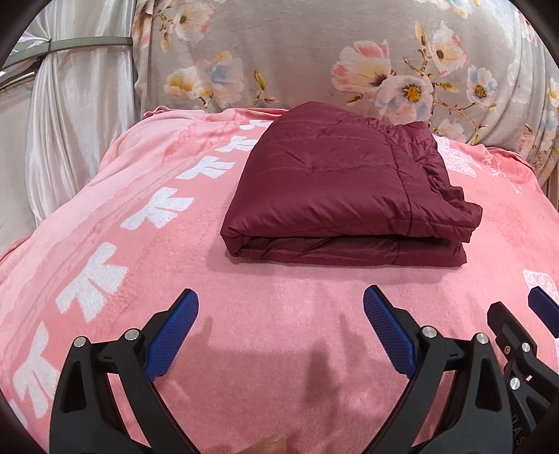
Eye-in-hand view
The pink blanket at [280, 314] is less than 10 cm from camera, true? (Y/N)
N

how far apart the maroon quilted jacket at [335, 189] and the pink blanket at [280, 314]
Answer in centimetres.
About 10.2 cm apart.

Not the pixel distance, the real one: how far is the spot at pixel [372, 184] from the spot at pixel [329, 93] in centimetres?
About 51.5 cm.

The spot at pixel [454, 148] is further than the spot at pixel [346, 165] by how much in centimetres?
29.2 cm more distance.

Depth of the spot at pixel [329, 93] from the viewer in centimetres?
Depth: 52.2 cm.

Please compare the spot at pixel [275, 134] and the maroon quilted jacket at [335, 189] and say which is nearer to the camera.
Pretty sure it's the maroon quilted jacket at [335, 189].

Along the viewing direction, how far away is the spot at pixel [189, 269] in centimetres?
18.6 cm, roughly.

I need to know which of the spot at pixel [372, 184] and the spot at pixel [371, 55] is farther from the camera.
The spot at pixel [371, 55] is the farther one.

